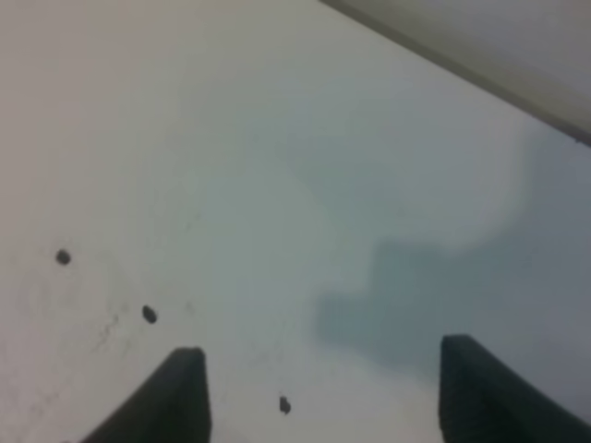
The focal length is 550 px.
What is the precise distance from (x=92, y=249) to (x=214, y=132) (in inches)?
3.63

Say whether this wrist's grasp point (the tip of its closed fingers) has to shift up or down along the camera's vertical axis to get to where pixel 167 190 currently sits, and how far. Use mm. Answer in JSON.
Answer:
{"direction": "up", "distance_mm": 50}

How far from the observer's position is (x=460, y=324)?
272 mm

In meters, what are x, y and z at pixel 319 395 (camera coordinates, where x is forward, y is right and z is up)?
(0.264, 0.013, -0.080)

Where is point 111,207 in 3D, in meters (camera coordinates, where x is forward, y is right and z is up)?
(0.304, -0.099, 0.010)

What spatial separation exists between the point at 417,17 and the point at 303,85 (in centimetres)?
9.0

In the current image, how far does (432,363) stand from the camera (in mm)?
266

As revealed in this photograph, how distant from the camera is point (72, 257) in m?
0.296

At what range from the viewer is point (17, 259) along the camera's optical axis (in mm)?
297

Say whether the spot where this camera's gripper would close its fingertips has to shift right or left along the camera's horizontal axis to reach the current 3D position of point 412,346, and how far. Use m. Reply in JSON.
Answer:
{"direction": "right", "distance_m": 0.053}

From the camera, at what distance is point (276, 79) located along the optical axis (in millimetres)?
325

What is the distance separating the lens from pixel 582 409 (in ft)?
0.317

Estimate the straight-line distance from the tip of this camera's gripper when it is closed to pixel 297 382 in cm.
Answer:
15.3

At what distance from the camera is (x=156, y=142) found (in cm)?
31.6

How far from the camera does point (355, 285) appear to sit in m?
0.281

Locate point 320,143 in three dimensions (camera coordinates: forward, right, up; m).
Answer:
(0.309, 0.015, 0.046)

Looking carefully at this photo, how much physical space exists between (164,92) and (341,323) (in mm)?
168

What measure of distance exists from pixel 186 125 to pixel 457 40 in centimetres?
17.1

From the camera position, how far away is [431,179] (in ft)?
0.991

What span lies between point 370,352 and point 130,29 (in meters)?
0.238

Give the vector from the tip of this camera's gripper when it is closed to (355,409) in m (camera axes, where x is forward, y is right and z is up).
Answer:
(0.141, 0.024, -0.055)
